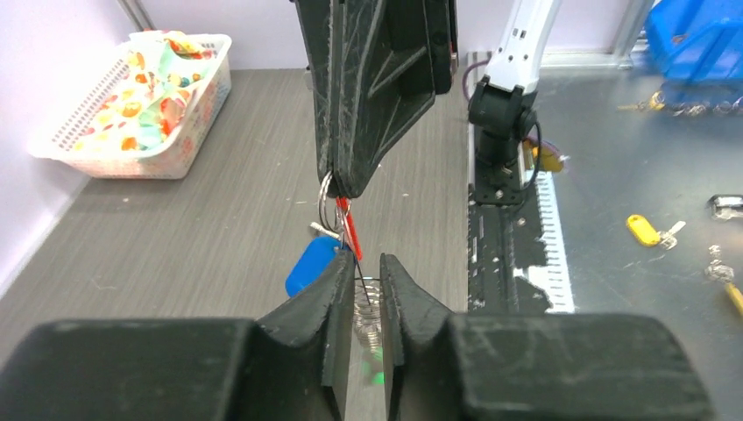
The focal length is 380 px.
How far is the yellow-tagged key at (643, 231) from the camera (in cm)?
49.0
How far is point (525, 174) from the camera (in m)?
0.59
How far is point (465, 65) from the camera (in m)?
0.79
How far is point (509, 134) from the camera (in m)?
0.53
